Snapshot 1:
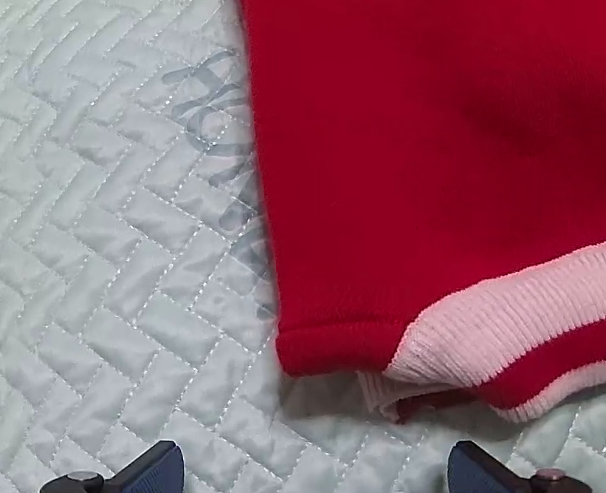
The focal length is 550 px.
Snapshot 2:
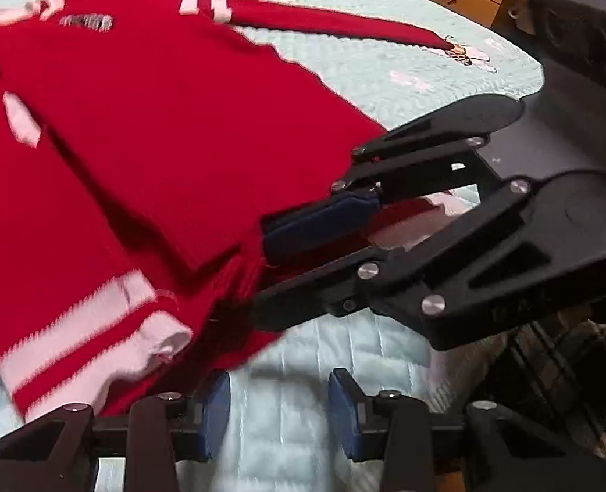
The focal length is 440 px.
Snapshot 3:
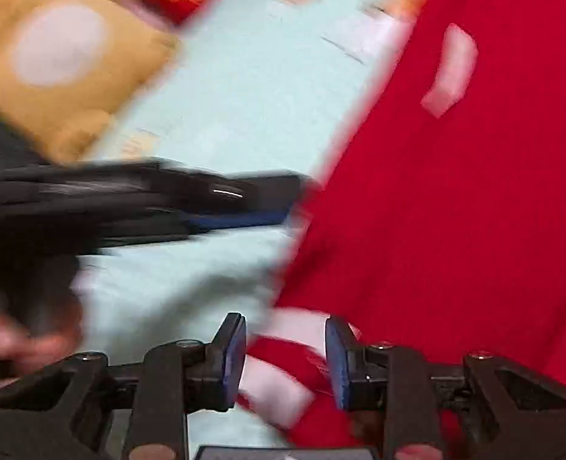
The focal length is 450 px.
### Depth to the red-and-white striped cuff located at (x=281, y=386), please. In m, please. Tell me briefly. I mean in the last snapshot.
0.202 meters.

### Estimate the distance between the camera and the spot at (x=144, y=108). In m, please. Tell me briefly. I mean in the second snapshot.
Maybe 0.280 meters.

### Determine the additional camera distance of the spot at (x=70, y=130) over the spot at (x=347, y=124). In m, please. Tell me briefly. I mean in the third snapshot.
Around 0.575 meters deeper.

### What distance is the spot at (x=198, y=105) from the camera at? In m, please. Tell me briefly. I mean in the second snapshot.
Roughly 0.297 meters from the viewpoint.

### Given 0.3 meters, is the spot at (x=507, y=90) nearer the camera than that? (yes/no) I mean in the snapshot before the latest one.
no

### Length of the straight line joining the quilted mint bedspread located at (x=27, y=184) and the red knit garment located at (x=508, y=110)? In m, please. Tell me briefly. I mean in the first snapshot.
Roughly 0.204 meters in a straight line.

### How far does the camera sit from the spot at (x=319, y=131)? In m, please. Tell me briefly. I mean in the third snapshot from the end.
Close to 0.192 meters.

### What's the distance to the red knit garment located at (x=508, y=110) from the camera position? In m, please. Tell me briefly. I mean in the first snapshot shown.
Depth: 0.183 meters.

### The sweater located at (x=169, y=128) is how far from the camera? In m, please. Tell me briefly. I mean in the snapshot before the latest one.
I'd say 0.267 meters.

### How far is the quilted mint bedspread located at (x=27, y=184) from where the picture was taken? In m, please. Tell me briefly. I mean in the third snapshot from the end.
Its depth is about 0.229 meters.

